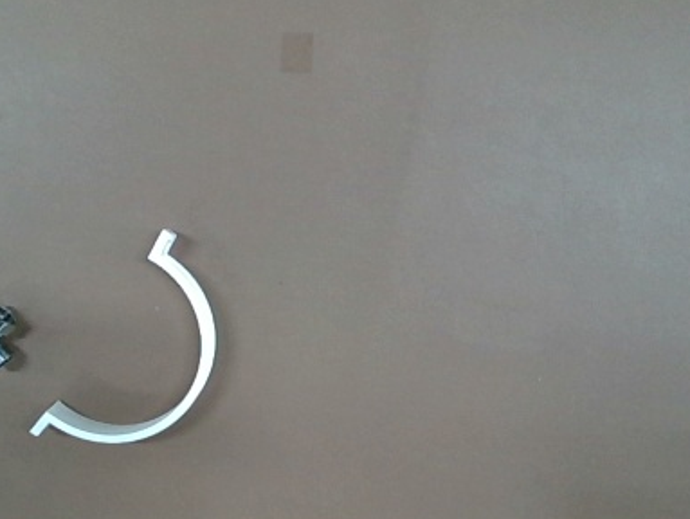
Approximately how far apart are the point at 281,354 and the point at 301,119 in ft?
0.595

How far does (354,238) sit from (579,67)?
0.689ft

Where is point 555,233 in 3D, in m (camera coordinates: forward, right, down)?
(0.553, 0.160, -0.019)

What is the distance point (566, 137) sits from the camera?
21.64 inches

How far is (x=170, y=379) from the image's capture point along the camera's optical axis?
54.5cm

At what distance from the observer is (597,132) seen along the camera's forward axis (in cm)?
55.0

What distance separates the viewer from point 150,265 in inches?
21.26

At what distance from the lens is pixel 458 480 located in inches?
21.99

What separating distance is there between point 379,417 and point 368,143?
0.214 m

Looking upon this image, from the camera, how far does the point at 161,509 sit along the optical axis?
0.549 metres

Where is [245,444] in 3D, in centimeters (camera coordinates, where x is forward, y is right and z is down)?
(55.0, -8.0, 14.9)

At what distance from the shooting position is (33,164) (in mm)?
532

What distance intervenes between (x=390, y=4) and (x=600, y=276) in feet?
0.859

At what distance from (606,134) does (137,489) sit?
46.1 centimetres

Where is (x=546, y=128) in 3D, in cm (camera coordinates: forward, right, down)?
(54.9, 15.1, -9.7)

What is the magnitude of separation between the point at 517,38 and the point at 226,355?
32.7 centimetres

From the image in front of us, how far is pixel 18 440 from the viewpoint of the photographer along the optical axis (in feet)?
1.775

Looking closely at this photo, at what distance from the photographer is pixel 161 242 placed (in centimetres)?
53.0
